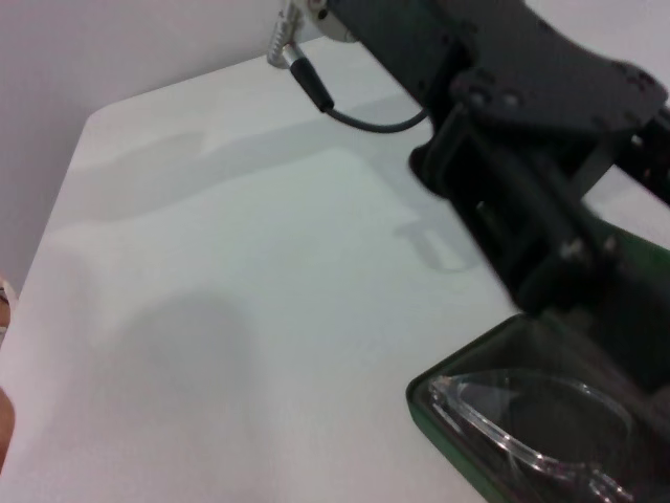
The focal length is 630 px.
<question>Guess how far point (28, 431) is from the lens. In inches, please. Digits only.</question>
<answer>11.9</answer>
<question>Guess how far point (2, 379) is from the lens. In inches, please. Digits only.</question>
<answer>13.2</answer>
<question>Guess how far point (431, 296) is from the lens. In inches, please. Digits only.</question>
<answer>12.2</answer>
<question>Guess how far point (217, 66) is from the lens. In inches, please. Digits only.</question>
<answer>25.3</answer>
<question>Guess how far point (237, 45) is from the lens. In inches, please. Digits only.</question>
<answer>25.1</answer>
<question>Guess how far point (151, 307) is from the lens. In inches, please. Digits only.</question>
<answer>14.0</answer>
